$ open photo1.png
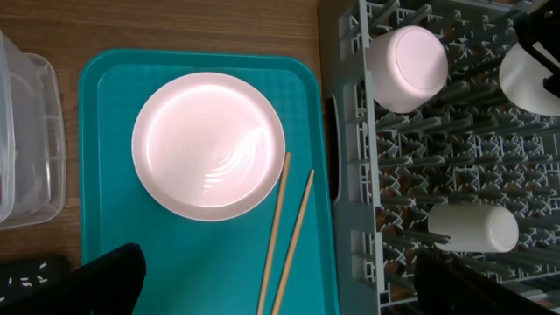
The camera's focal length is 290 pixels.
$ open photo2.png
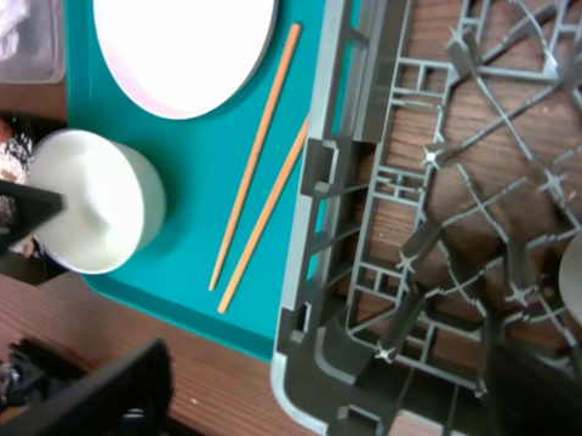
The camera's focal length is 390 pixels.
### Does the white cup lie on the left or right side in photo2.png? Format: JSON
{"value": "left"}

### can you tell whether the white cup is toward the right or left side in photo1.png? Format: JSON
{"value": "right"}

